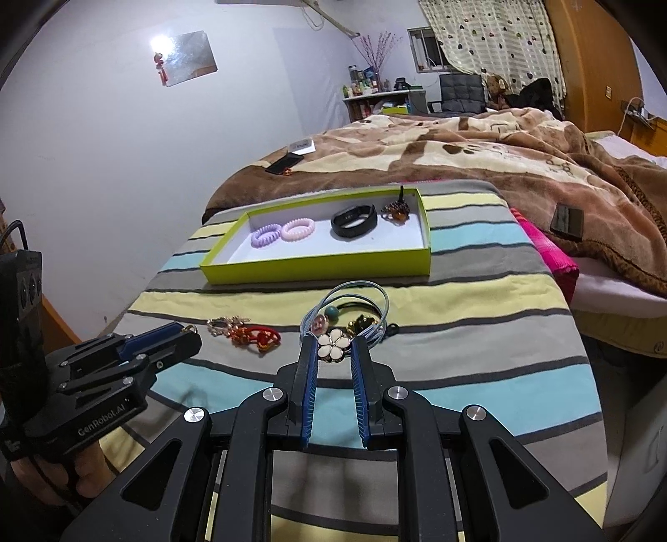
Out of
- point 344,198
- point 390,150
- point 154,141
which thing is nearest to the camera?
point 344,198

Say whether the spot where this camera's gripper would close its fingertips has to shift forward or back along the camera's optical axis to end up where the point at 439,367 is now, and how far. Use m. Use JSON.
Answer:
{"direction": "forward", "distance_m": 0.038}

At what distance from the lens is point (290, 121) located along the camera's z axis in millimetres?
1799

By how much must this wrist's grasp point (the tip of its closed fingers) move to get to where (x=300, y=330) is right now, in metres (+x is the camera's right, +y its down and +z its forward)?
(-0.028, 0.007, 0.087)

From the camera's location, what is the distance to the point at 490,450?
4.5 centimetres

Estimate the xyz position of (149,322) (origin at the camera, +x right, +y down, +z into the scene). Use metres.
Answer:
(-0.257, 0.060, 0.291)

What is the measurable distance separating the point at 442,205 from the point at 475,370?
0.261 m

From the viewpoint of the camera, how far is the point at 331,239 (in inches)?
12.98

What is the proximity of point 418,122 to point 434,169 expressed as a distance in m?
0.890

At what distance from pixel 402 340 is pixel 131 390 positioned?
7.38 inches

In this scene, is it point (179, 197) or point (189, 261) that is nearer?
point (189, 261)

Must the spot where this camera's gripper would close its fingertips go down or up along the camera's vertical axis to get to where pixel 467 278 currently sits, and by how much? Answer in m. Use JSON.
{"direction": "up", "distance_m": 0.038}

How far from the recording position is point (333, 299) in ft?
0.799

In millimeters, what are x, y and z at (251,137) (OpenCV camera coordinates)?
(-582, -1023, 1583)

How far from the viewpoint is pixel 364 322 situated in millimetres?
206

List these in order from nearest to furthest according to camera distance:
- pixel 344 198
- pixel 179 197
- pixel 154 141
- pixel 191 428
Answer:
pixel 191 428 < pixel 344 198 < pixel 154 141 < pixel 179 197

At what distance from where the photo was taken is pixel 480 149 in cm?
66.6

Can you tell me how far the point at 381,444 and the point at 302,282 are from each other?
224 mm

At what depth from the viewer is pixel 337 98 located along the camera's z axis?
2.095m

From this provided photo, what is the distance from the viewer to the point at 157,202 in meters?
1.230

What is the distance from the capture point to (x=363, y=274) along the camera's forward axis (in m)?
0.256

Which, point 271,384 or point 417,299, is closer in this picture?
point 271,384

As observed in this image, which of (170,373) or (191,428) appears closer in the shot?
(191,428)

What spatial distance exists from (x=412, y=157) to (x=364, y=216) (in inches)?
21.11

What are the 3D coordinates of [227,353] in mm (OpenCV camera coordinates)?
(-99, 70, 223)

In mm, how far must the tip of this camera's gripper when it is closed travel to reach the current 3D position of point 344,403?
61

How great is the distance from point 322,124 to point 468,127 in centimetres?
152.7
